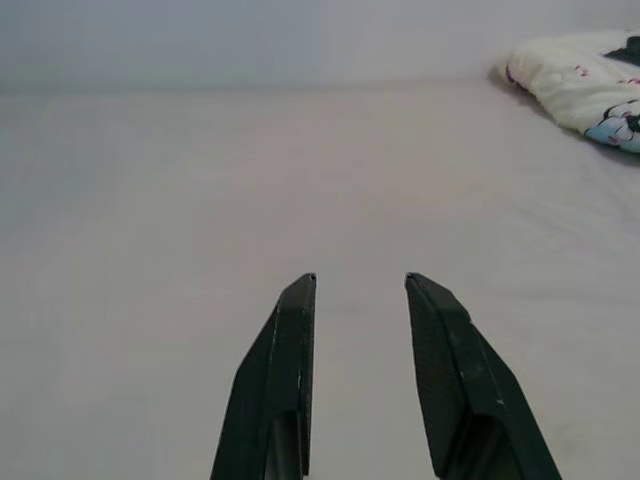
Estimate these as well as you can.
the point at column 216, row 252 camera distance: 397 millimetres
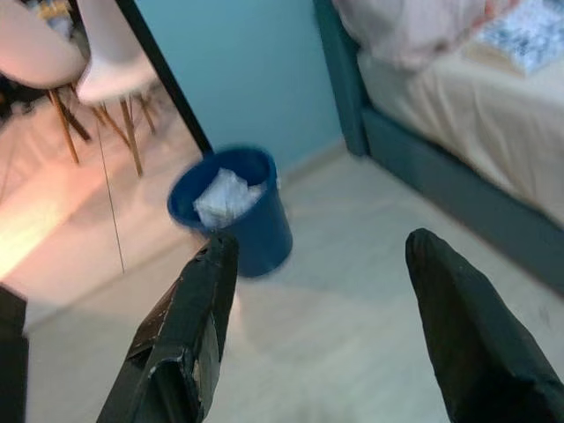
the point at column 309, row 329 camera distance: 859 millimetres
